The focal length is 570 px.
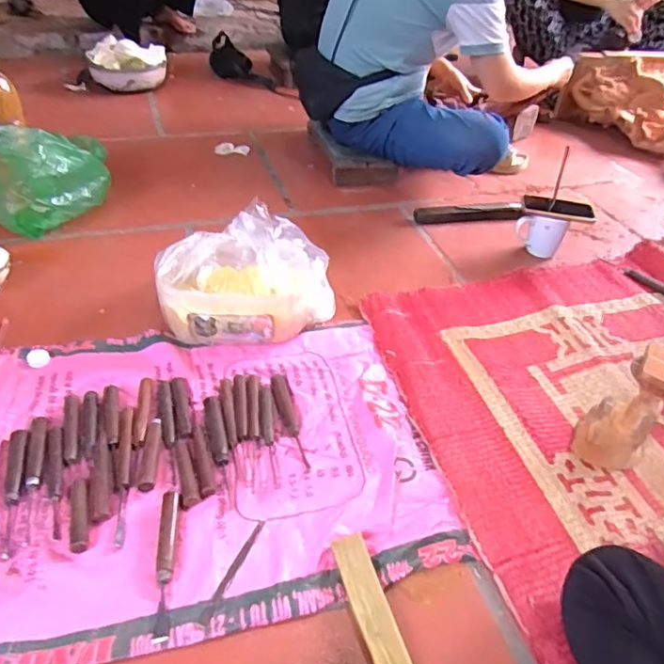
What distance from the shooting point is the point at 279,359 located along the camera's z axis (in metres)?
0.937

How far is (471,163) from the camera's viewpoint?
1243mm

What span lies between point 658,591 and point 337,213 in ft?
3.238

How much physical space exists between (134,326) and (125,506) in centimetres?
35.5

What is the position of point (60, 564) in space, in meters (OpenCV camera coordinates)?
(-0.305, 0.262, 0.660)

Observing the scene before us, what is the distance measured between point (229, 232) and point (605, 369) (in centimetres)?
68.4

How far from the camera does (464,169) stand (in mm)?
1261

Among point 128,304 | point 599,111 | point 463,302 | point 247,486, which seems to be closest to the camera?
point 247,486

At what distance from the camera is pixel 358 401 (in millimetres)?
864

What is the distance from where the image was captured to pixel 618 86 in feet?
5.861

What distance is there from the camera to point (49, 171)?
3.805 feet

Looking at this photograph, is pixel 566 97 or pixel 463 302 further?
pixel 566 97

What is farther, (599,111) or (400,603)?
(599,111)

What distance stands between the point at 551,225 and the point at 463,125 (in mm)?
290

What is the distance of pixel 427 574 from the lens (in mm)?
672

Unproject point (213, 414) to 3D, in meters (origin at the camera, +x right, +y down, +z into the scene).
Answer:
(-0.169, 0.118, 0.828)

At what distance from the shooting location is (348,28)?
134.0 centimetres

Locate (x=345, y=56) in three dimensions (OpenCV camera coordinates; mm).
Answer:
(33, -658, 1350)

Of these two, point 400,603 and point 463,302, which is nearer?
point 400,603

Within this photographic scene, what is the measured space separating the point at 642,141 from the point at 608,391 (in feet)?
3.800

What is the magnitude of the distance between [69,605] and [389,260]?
2.706ft

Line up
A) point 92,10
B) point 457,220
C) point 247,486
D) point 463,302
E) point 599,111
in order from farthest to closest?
1. point 92,10
2. point 599,111
3. point 457,220
4. point 463,302
5. point 247,486

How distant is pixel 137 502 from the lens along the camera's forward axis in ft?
2.366
